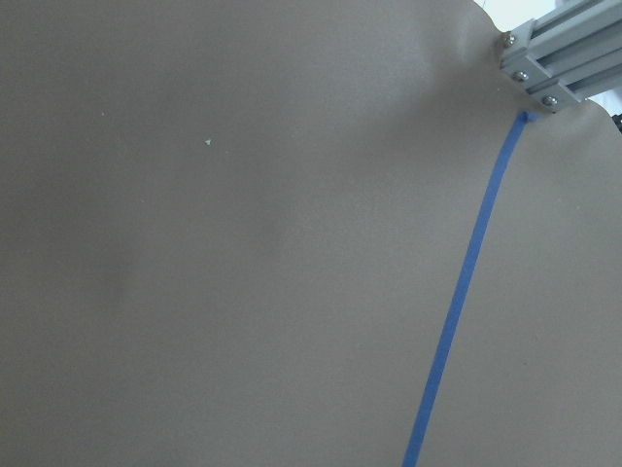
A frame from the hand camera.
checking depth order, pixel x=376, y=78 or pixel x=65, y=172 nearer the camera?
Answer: Pixel x=65, y=172
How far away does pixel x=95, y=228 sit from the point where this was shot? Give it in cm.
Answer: Approximately 21.6 cm
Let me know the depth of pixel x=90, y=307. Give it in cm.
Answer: Approximately 21.3 cm
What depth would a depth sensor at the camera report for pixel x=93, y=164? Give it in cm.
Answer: Approximately 21.7 cm
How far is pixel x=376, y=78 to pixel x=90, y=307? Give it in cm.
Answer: Approximately 21.0 cm
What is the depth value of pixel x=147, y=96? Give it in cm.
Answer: Approximately 22.9 cm
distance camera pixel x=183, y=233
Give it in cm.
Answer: Approximately 23.2 cm
